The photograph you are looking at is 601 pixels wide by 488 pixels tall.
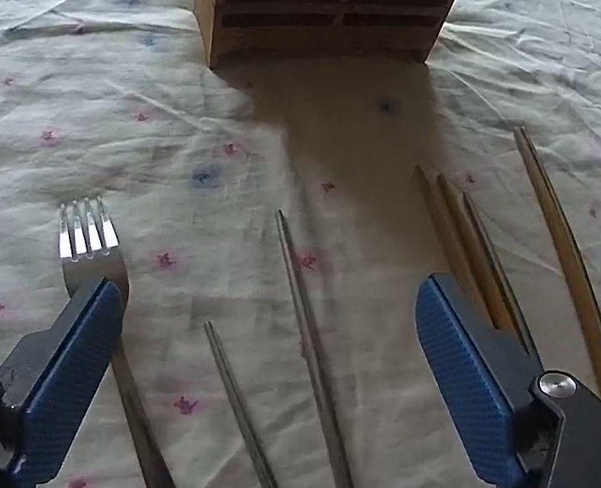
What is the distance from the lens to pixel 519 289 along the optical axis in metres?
0.234

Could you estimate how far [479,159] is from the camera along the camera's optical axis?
274 mm

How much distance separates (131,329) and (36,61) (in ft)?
0.519

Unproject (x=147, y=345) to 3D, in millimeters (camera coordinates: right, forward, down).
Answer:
(-55, 184, 39)

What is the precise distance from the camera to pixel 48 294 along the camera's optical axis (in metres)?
0.183

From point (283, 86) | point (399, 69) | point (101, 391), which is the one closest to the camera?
point (101, 391)

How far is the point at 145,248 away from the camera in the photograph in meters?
0.204

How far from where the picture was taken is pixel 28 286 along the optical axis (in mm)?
183

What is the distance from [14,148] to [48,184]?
2.8cm

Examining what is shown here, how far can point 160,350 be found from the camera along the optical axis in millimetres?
185

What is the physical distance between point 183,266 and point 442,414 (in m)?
0.118

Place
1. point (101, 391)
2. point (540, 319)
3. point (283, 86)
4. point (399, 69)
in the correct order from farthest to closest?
point (399, 69) → point (283, 86) → point (540, 319) → point (101, 391)

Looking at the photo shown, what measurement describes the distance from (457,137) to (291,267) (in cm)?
13.0

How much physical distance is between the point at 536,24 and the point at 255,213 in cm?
31.0

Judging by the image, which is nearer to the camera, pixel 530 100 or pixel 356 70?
pixel 356 70

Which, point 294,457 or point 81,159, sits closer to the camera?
point 294,457

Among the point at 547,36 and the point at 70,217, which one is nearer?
the point at 70,217

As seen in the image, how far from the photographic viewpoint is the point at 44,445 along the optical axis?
2.96 inches

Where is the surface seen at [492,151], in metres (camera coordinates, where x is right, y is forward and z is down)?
(0.110, 0.280, -0.049)

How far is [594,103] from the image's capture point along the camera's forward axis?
33.5 cm

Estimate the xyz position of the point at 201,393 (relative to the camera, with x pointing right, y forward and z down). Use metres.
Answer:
(-0.034, 0.180, 0.054)

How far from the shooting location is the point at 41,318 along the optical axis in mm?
178

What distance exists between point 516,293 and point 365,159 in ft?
0.325
